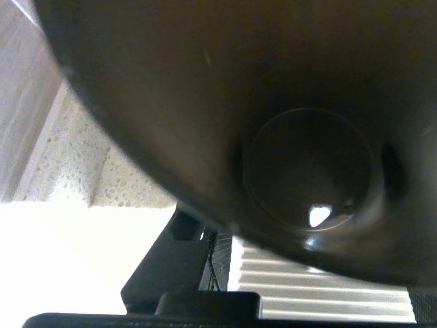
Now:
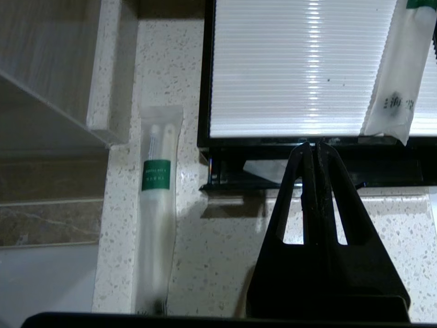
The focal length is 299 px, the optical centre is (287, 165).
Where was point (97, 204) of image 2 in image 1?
out of view
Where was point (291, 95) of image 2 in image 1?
out of view
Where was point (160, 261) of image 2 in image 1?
out of view
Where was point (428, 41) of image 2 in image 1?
out of view
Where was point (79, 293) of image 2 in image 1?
out of view
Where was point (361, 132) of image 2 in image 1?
out of view
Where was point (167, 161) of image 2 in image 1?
out of view
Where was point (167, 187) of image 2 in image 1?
out of view
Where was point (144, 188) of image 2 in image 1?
out of view
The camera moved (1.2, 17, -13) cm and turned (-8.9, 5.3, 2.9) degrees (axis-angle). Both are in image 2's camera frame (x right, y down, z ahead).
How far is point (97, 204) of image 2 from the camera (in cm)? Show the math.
In image 1: out of view, so can't triangulate
Depth ≈ 52.6 cm
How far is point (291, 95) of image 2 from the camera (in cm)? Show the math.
In image 1: out of view, so can't triangulate
Depth ≈ 24.3 cm
